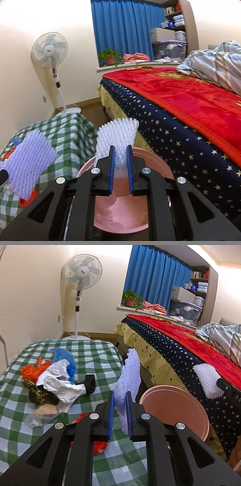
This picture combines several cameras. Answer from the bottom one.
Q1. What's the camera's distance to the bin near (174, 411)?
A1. Maybe 39.5 centimeters.

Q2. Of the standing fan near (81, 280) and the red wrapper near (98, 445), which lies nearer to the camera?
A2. The red wrapper is the nearer one.

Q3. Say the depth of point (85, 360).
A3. It's 42.6 centimeters away.

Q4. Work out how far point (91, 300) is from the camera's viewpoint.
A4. Around 130.1 centimeters.

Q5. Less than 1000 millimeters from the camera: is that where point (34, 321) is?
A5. yes

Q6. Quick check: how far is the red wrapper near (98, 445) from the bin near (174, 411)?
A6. Best guess: 34.9 centimeters.

